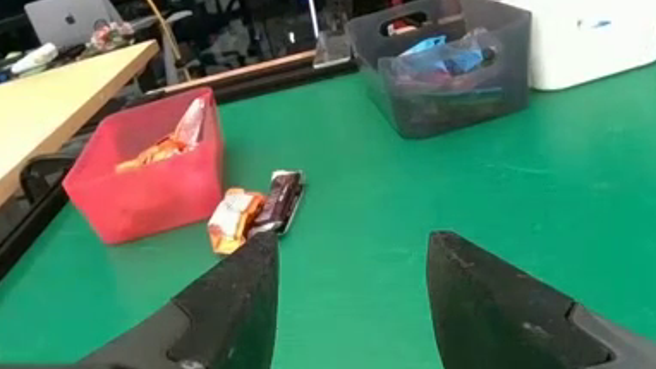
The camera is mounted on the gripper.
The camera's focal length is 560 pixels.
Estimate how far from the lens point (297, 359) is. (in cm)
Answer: 31.1
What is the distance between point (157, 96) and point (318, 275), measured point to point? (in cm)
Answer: 54.5
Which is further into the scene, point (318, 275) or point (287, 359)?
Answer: point (318, 275)
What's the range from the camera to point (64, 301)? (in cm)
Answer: 41.7
